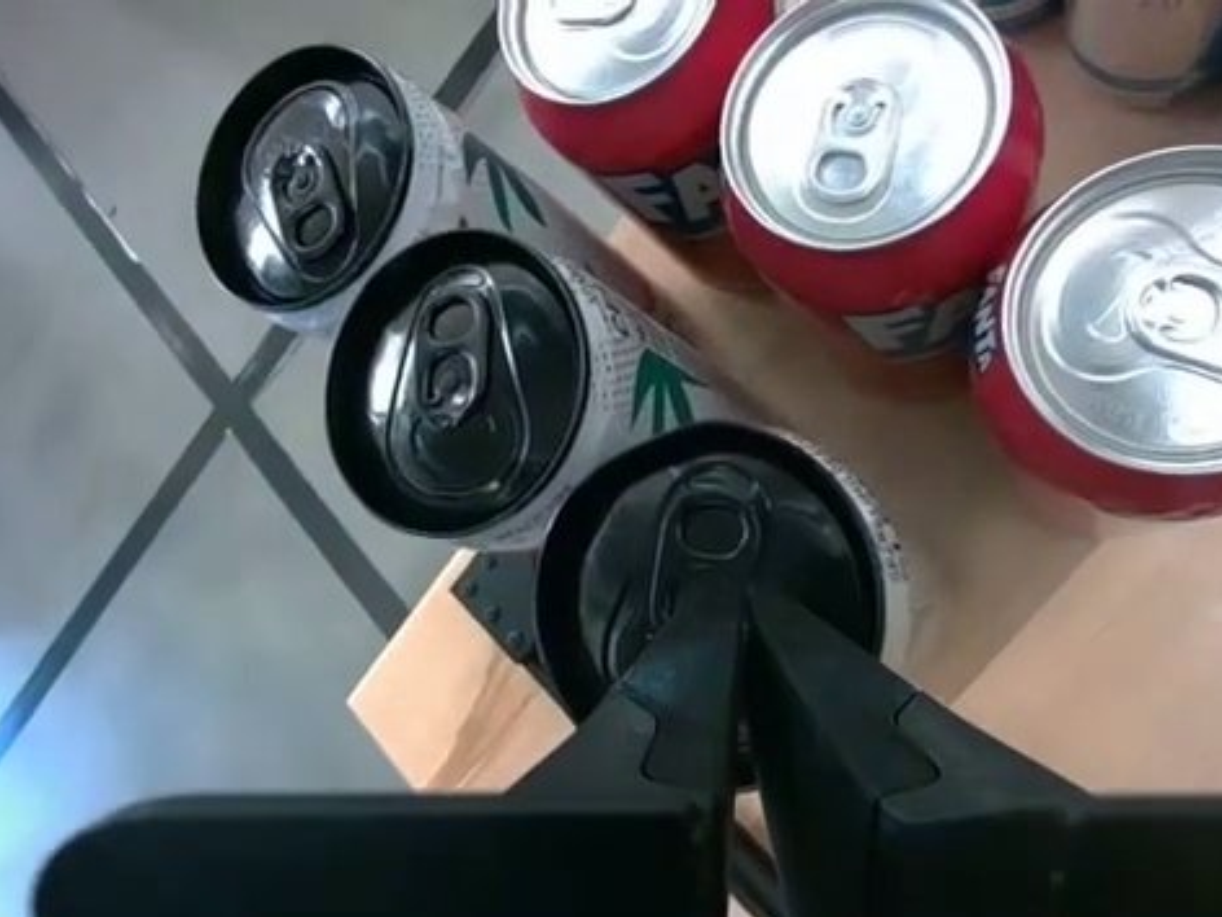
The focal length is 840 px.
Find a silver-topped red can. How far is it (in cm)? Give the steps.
Location: (1181, 335)
Endpoints: (1183, 148), (1183, 516)
Span in pixels = 516 − 148 = 368 px
Actual span ≈ 6.0 cm
Distance from the camera = focal length × actual span ÷ span in pixels = 840 × 6.0 ÷ 368 = 13.7 cm
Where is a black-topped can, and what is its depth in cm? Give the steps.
Location: (721, 506)
Endpoints: (536, 589), (891, 531)
Span in pixels = √((891 − 536)² + (589 − 531)²) = 360 px
Actual span ≈ 5.5 cm
Distance from the camera = focal length × actual span ÷ span in pixels = 840 × 5.5 ÷ 360 = 12.8 cm
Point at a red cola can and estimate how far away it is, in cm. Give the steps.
Location: (881, 112)
Endpoints: (728, 198), (1029, 198)
Span in pixels = 1029 − 728 = 301 px
Actual span ≈ 5.6 cm
Distance from the camera = focal length × actual span ÷ span in pixels = 840 × 5.6 ÷ 301 = 15.6 cm
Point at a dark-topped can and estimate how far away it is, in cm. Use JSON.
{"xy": [508, 374], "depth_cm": 14.1}
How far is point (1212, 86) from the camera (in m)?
0.233
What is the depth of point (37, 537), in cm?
194.5
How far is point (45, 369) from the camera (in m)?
1.995
